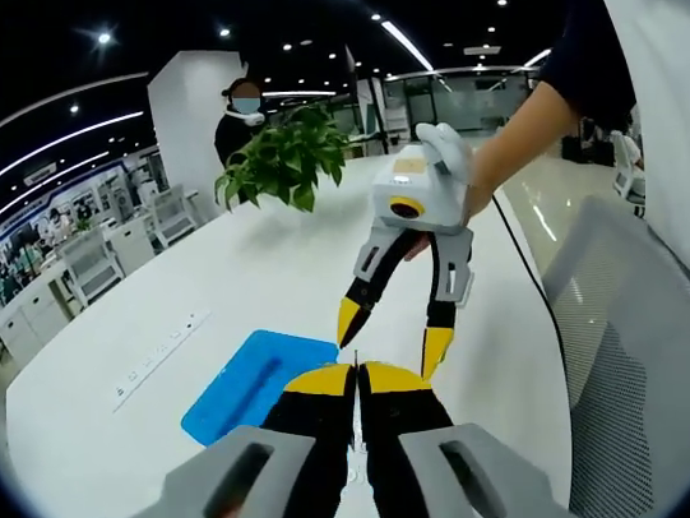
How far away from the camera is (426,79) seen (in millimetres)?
4673

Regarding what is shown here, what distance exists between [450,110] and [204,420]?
20.259 ft

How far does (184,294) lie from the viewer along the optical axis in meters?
0.566

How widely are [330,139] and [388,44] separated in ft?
15.516

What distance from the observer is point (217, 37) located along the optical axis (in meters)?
2.335

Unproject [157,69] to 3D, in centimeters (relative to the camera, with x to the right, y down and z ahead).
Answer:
(-272.5, -260.8, 238.9)

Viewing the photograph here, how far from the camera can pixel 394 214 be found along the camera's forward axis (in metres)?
0.217

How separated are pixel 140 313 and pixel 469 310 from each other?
0.708m

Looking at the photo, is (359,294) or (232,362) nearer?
(359,294)

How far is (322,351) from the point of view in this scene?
295mm

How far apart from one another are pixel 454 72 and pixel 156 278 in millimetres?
6209

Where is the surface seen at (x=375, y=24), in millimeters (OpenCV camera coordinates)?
(443, -3654, 3015)

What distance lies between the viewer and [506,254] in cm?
44.2

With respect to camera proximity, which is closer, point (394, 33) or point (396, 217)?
point (396, 217)

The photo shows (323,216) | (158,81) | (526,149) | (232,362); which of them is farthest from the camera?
(158,81)

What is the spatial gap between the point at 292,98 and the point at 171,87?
2.821 m

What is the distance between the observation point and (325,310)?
42.8 cm

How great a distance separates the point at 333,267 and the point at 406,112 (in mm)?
5851

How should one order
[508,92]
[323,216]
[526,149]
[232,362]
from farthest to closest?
[508,92] → [323,216] → [232,362] → [526,149]

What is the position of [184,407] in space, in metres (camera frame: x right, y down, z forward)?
(-0.221, 0.207, 0.280)

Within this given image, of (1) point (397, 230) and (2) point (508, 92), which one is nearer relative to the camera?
(1) point (397, 230)

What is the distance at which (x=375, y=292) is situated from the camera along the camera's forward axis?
0.823ft

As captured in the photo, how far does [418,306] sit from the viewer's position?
388 millimetres
